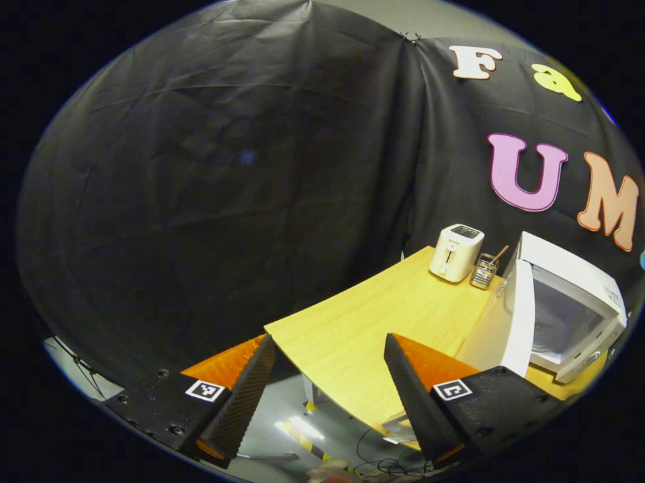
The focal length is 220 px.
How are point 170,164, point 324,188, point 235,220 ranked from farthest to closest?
point 324,188, point 235,220, point 170,164

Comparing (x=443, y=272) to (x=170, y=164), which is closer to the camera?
(x=170, y=164)

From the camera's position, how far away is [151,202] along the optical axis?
0.353m

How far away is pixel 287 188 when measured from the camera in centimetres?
54.0

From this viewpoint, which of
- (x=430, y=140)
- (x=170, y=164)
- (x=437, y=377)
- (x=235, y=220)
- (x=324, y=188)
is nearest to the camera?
(x=437, y=377)

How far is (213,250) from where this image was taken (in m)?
0.480

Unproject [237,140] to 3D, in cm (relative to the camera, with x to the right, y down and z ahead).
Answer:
(-19.9, -26.6, 42.1)

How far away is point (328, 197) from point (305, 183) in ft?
0.307

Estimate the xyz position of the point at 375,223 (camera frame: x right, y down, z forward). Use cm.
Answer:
(21.8, -8.7, 85.6)

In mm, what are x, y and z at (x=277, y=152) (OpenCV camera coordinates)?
(-115, -253, 489)

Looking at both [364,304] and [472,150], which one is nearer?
[364,304]

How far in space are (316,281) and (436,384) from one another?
664mm

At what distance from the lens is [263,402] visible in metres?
0.780

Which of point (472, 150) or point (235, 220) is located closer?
point (235, 220)

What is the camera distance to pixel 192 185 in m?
0.401

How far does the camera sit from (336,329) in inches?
17.65

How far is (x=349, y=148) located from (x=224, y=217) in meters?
0.432

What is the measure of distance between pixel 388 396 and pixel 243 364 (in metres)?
0.342

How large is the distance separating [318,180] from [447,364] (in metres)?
0.577

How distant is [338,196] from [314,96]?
0.357m

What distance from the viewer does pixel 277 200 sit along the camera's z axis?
0.537 m

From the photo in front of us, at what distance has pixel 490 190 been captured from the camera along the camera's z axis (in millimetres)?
650

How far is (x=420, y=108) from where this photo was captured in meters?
0.701
